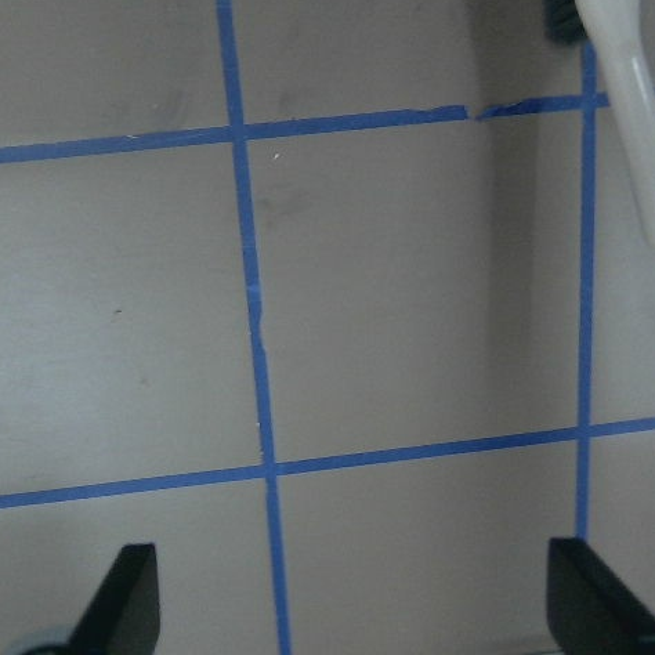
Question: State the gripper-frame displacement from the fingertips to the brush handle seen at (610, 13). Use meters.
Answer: 0.17 m right / 0.22 m up / 0.23 m forward

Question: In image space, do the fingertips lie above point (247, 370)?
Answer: no

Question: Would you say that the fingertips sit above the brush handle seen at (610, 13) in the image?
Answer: no

